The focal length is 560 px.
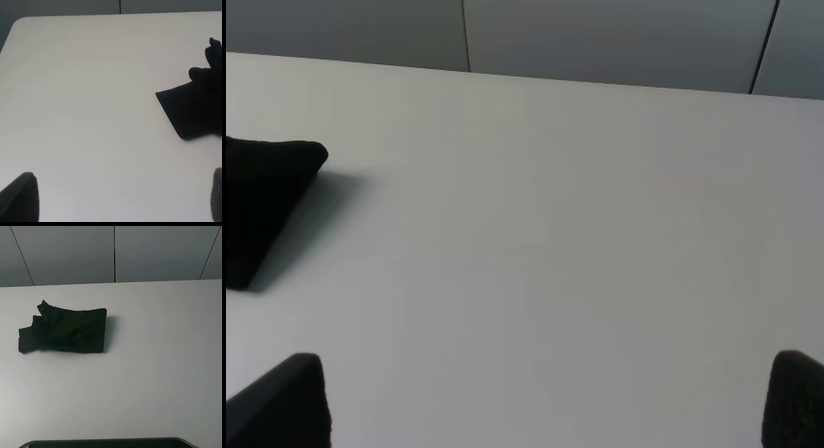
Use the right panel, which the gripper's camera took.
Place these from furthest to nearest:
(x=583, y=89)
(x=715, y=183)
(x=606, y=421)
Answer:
(x=583, y=89)
(x=715, y=183)
(x=606, y=421)

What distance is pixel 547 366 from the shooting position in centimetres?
40.5

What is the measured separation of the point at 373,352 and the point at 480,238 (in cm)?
13.3

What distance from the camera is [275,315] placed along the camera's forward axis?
1.445 feet

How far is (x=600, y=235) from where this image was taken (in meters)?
0.492

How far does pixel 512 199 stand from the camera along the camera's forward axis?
1.719 ft

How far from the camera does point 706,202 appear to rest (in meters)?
0.518

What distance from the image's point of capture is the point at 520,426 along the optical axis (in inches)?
14.77

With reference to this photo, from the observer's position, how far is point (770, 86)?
2.346 ft

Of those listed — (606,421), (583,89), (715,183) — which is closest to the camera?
(606,421)

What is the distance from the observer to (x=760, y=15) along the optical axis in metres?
0.656

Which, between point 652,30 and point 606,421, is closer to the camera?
point 606,421

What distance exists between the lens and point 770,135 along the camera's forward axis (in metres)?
0.584

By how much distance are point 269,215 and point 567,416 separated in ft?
1.000

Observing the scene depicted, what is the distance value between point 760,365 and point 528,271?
0.186m

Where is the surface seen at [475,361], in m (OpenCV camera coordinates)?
(-0.035, 0.096, 0.409)

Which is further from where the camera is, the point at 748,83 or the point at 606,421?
the point at 748,83

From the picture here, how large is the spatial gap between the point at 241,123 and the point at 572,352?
1.454 feet

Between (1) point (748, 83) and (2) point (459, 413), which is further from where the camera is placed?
(1) point (748, 83)

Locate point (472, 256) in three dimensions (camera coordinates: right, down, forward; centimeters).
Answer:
(-4.3, 2.4, 47.7)

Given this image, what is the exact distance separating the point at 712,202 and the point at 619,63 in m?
0.285

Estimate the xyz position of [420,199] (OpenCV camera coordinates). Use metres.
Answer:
(-0.096, -0.028, 0.526)

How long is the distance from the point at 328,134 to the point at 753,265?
43.4 cm
